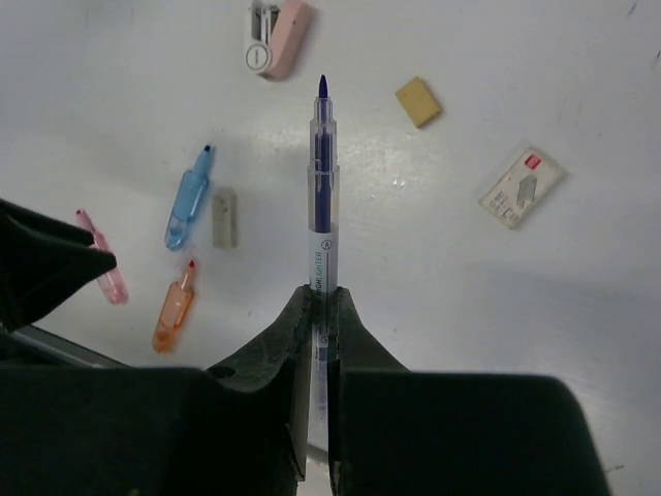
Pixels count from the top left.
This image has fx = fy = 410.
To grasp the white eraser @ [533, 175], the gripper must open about 3 cm.
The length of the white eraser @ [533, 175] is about 5 cm.
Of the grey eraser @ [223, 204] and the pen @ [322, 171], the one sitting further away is the grey eraser.
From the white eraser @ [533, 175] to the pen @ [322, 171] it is 22 cm.
